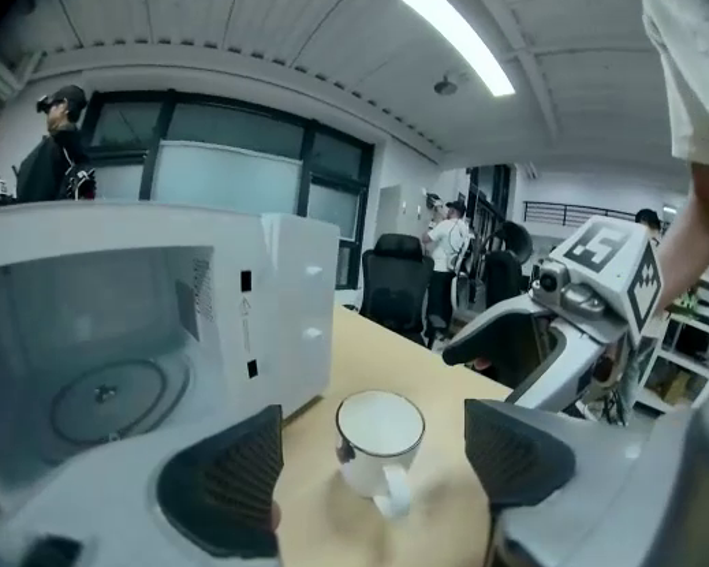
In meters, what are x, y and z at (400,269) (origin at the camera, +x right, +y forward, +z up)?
(0.326, 1.433, 0.100)

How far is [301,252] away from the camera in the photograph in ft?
0.701

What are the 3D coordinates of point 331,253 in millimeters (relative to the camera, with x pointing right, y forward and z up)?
(-28, 252, 37)

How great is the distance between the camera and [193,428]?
154 millimetres

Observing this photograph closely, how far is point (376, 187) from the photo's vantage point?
2767mm

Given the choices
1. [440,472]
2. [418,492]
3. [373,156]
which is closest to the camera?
[418,492]

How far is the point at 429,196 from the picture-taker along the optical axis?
8.846 ft

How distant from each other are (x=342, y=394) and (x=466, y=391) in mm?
230

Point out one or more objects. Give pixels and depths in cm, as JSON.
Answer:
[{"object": "cup", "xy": [380, 439], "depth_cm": 12.9}]

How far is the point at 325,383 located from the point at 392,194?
2.620 metres

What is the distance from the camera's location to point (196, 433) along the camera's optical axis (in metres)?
0.155

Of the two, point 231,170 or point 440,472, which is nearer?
point 440,472

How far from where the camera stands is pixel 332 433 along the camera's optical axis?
0.730 ft

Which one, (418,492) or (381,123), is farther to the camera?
(381,123)

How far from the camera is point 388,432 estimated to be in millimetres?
136

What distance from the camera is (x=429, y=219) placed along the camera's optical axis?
2742mm

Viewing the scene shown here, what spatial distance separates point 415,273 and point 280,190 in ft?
6.198

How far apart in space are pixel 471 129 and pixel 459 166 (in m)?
0.745
